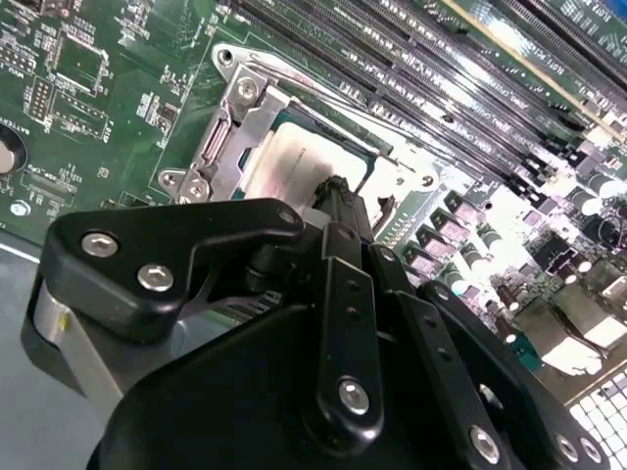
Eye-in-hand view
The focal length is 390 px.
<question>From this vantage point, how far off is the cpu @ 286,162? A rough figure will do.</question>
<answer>~15 cm</answer>
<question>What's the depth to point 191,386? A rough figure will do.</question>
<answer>~6 cm</answer>
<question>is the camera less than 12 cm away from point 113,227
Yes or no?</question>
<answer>yes</answer>
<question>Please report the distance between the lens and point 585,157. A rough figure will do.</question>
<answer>~14 cm</answer>
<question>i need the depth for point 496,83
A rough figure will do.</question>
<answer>~15 cm</answer>
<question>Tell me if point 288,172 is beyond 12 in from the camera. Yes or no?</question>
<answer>no</answer>
